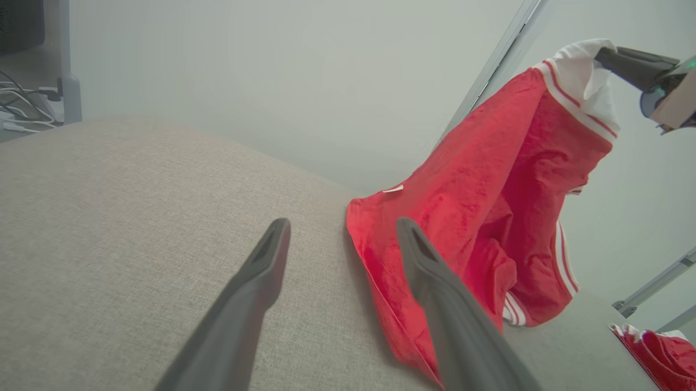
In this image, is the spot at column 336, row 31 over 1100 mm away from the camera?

No.

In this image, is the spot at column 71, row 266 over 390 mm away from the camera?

No.

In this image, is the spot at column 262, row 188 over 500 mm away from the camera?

No.

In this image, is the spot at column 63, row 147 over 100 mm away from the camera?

Yes.

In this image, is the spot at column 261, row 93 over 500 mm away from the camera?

Yes.

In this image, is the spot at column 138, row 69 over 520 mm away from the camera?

Yes.

